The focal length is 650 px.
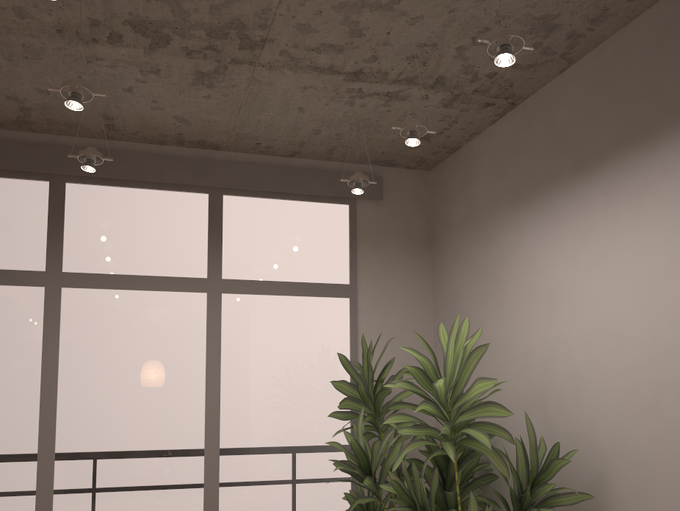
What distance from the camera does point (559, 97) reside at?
140 inches

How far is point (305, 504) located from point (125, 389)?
4.72 ft

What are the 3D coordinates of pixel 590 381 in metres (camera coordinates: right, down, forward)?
(1.21, 0.61, 3.13)

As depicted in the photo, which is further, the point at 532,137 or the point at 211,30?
the point at 532,137

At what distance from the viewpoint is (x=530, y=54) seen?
336cm

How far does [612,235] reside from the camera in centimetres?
308

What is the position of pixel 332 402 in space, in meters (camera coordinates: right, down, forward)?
(-0.05, 1.03, 4.48)

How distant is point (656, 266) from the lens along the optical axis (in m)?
2.80

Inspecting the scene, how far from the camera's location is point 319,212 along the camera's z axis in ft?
15.5

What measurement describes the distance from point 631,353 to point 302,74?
213 cm

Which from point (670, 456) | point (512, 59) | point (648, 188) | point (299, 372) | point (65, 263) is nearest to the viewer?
point (512, 59)

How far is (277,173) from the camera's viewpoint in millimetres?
4638

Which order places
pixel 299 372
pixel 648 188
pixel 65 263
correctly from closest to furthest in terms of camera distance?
pixel 648 188 < pixel 65 263 < pixel 299 372

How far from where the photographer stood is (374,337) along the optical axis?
4.67m

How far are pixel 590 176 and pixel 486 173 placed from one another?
1.03 meters

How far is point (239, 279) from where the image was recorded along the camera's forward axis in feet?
14.6

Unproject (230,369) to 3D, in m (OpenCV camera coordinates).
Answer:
(-0.74, 0.77, 4.32)

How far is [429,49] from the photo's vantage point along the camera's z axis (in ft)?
10.8

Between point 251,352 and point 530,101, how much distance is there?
2.35 m

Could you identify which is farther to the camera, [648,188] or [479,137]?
[479,137]

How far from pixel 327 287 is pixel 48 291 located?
72.8 inches

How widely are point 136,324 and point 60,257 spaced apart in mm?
635

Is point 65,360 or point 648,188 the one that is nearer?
point 648,188
